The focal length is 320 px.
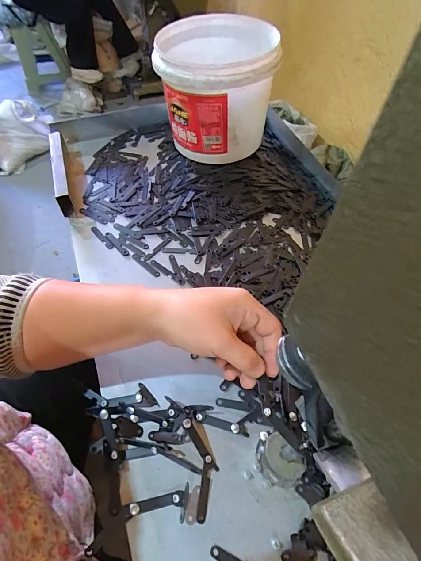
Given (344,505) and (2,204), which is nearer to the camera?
(344,505)

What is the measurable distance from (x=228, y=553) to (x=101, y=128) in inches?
25.49

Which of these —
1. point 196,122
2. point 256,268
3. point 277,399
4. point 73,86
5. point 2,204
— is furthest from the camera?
point 73,86

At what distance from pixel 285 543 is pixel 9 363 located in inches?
11.12

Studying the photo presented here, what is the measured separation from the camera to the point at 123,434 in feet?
1.000

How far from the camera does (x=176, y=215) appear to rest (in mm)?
481

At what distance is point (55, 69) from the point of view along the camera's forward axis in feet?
7.462

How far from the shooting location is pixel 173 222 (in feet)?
1.560

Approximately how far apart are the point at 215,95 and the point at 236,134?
0.075 m

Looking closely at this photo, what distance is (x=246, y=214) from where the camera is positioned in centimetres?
48.3

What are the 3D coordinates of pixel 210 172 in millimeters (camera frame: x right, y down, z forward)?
(0, -184, 538)

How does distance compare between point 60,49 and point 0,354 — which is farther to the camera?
point 60,49

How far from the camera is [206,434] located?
0.312 meters

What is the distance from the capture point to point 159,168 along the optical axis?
0.544 m

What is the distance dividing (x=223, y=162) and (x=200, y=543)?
509 millimetres

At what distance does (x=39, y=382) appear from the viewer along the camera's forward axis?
0.505m

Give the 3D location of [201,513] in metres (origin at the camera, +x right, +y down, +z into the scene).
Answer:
(-0.008, 0.204, 0.277)

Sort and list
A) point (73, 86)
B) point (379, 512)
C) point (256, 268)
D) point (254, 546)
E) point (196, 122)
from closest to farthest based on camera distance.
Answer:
point (379, 512) → point (254, 546) → point (256, 268) → point (196, 122) → point (73, 86)

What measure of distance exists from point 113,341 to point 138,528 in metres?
0.160

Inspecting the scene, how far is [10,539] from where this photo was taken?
22.6 cm

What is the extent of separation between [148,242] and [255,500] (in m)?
0.328

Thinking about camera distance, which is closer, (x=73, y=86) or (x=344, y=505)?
(x=344, y=505)

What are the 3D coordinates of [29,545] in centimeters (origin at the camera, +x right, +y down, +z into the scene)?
(-13.4, 19.7, 23.5)
